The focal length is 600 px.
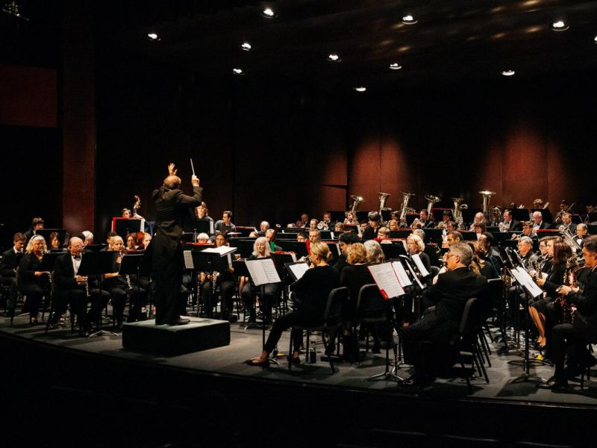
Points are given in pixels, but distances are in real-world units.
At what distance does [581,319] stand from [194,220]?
404 centimetres

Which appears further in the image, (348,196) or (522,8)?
(348,196)

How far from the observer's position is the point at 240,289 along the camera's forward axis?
9158 millimetres

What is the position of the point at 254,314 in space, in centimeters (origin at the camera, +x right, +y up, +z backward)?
(-63, -132, -872)

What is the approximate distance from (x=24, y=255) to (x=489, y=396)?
21.0 feet

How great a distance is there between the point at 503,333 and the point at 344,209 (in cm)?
1212

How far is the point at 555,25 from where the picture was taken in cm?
1152

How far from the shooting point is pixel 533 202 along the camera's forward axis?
1641 centimetres

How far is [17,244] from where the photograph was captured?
9.21 m

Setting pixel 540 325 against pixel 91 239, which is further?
pixel 91 239

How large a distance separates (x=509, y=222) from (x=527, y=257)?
5350mm

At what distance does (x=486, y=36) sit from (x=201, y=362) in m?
9.45

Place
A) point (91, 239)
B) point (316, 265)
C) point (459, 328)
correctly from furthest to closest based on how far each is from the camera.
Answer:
1. point (91, 239)
2. point (316, 265)
3. point (459, 328)

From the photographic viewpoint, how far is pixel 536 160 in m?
16.4

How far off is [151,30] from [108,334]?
23.1 ft

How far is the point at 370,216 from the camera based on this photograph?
1031 cm

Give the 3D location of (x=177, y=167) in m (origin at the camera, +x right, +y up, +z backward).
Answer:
(-2.96, 1.38, -14.70)

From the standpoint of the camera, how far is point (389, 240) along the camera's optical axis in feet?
30.4

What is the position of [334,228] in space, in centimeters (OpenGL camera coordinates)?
(88, -12, -1469)

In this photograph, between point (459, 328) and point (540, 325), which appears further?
point (540, 325)

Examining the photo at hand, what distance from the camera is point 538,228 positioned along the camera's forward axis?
12392 millimetres

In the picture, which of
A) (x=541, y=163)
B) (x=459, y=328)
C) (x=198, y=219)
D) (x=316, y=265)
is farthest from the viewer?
(x=541, y=163)

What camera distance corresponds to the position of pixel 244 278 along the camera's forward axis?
9.10 m
